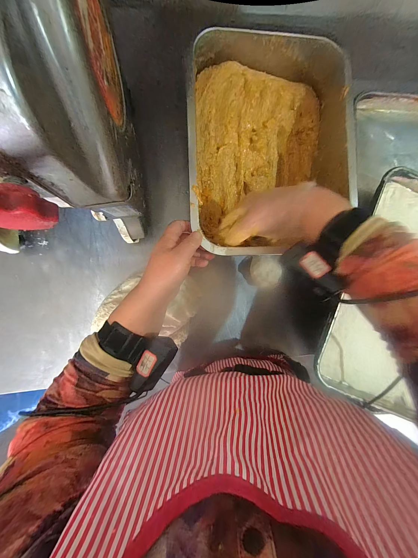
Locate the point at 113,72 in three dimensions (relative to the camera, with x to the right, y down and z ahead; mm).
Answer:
(-89, -193, 197)

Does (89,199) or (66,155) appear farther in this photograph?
(89,199)

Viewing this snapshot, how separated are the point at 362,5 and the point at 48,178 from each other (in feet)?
2.944

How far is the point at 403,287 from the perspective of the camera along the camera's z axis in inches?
7.35

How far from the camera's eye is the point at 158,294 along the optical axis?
0.863 feet

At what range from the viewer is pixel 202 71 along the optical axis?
353mm

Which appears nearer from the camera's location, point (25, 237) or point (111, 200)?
point (111, 200)

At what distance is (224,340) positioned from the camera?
0.457 m

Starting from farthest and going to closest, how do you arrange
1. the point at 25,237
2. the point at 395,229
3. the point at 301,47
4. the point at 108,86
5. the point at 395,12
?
the point at 395,12 > the point at 25,237 > the point at 301,47 > the point at 395,229 > the point at 108,86

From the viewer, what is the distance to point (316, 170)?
1.333 feet

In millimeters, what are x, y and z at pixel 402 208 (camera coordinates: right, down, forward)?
(360, -131, 392)

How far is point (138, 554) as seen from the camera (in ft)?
0.418

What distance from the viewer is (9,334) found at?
1.388ft

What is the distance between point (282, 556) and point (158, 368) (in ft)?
0.587

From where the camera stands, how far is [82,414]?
247 millimetres

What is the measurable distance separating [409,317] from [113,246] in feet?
1.558

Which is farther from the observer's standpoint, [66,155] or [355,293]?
[355,293]

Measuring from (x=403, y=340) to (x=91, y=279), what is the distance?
1.654ft

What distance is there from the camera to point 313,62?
36.3 cm

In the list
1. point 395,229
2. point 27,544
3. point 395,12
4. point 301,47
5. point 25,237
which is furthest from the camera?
point 395,12

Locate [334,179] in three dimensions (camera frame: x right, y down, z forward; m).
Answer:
(0.216, -0.171, 0.363)

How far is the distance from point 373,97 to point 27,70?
0.562 meters

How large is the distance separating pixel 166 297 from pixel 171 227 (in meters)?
0.101
